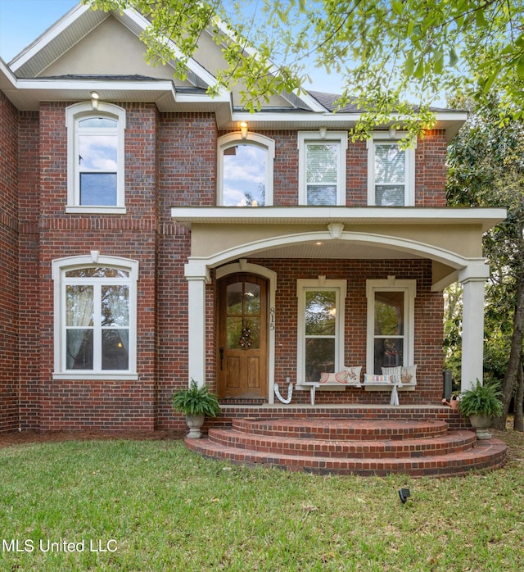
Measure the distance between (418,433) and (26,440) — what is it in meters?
6.21

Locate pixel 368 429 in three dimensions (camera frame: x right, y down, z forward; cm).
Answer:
(149, 201, 625)

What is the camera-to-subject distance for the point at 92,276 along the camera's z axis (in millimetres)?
8172

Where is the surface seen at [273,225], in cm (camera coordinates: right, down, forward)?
(18, -98, 726)

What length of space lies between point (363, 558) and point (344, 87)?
6731mm

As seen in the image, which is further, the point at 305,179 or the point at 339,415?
the point at 305,179

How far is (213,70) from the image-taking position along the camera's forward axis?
937cm

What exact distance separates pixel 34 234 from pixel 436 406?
312 inches

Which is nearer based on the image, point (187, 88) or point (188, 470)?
point (188, 470)

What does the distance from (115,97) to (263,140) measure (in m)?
2.91

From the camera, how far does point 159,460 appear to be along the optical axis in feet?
19.6

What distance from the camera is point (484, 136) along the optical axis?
414 inches

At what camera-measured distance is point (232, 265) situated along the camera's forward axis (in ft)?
29.6

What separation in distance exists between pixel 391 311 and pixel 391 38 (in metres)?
5.56

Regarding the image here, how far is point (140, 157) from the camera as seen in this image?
26.8 ft

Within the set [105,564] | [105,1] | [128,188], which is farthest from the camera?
[128,188]

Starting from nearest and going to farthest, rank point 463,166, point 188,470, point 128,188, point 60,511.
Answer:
point 60,511
point 188,470
point 128,188
point 463,166

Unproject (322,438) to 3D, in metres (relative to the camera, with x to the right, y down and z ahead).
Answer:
(0.86, 2.17, 6.36)

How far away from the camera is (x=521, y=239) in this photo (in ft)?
33.5

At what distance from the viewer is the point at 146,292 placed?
26.5 ft

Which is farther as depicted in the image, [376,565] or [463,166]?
[463,166]

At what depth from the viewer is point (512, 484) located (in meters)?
5.32

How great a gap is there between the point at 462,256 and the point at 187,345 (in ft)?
16.3
